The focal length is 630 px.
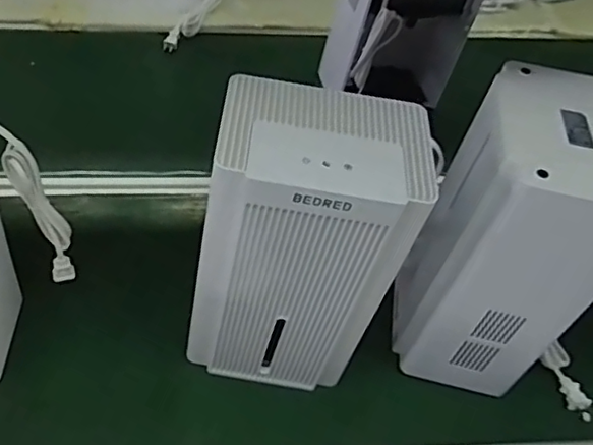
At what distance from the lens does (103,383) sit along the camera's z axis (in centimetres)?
93.6

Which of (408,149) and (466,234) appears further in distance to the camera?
(466,234)

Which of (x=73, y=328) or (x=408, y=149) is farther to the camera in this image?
(x=73, y=328)

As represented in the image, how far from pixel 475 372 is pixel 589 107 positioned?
33.0 centimetres

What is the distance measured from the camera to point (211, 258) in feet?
2.050

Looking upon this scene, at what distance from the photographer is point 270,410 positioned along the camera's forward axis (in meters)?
0.919

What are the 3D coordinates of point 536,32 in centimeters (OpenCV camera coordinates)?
(50.0, -40.5, 140.8)

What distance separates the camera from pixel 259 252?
593 millimetres

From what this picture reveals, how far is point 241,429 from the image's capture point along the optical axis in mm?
921

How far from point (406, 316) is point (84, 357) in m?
0.489

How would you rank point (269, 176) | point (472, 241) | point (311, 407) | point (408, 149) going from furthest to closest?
point (311, 407)
point (472, 241)
point (408, 149)
point (269, 176)

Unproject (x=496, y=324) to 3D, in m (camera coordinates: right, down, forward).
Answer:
(0.216, 0.112, 0.729)

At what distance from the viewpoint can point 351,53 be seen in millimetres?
1047

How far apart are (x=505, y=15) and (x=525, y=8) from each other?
51 mm

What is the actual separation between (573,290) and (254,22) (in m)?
0.813

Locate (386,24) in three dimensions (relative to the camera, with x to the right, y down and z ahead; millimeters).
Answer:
(132, -303, 984)

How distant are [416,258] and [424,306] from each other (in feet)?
0.227

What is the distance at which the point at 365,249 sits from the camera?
1.903ft

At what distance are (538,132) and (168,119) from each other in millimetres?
621

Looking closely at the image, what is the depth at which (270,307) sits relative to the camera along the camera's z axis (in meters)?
0.664

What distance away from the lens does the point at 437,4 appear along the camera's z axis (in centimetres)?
104.3

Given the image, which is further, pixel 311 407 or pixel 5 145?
pixel 311 407

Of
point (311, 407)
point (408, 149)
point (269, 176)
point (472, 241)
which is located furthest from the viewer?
point (311, 407)
